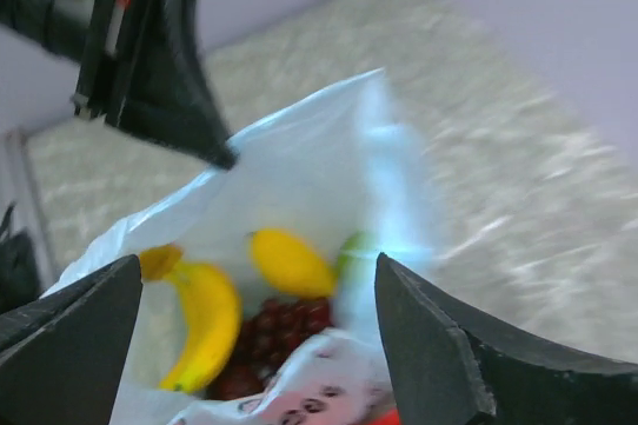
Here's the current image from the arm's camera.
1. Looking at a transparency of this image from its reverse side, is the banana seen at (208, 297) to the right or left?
right
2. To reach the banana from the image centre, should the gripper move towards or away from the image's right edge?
away from
